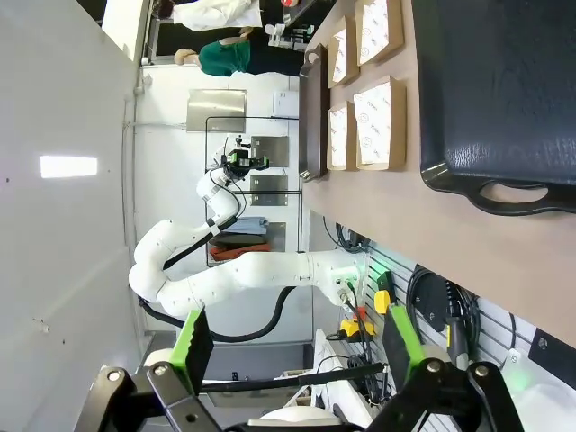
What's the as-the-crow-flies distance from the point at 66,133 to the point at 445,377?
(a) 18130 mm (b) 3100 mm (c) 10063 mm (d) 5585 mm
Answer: b
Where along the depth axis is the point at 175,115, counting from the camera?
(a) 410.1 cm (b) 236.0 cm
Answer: a
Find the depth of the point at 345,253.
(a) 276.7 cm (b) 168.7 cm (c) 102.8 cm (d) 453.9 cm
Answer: c
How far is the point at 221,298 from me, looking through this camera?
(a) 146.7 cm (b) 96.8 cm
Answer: b
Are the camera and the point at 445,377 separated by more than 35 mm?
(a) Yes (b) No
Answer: a
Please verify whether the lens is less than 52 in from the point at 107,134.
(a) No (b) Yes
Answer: a
